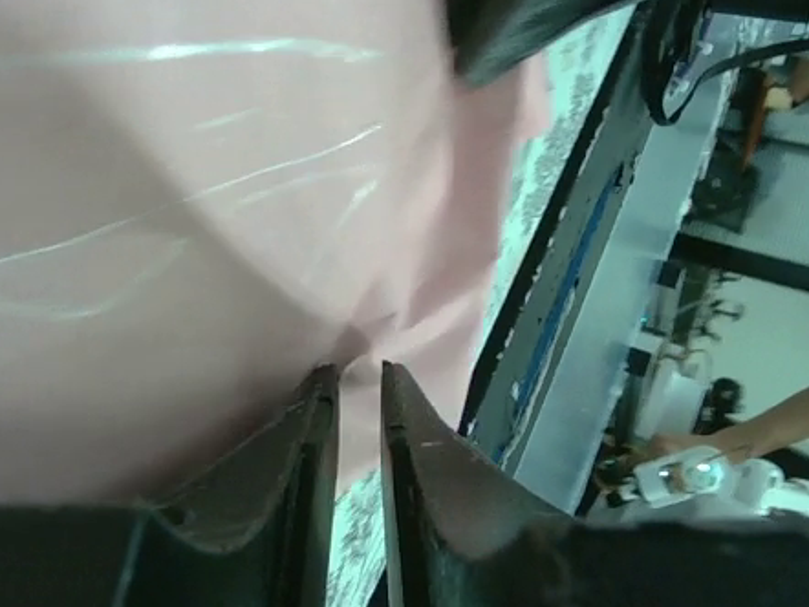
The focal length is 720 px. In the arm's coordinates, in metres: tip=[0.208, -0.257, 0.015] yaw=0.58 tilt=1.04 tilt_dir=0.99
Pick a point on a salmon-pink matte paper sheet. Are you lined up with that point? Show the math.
Salmon-pink matte paper sheet: pixel (129, 150)
Where the gripper would land if lowered vertically: (306, 367)
Gap right in the image ≈ -0.039 m
Gap up in the image ≈ 0.060 m
Image right, in the arm's axes = (cos(yaw), sin(yaw)) = (cos(0.58), sin(0.58)) = (0.836, 0.548)
Image up, in the arm's axes = (-sin(yaw), cos(yaw)) = (-0.548, 0.836)
Move = gap right × image right + gap up × image up = -0.039 × (0.836, 0.548) + 0.060 × (-0.548, 0.836) = (-0.065, 0.029) m
New position = tip + move = (0.208, -0.257) + (-0.065, 0.029) = (0.143, -0.228) m
Length of the move = √((-0.065)² + 0.029²) = 0.071 m
Lined up (within 0.02 m)? 0.071 ≥ 0.02, so no
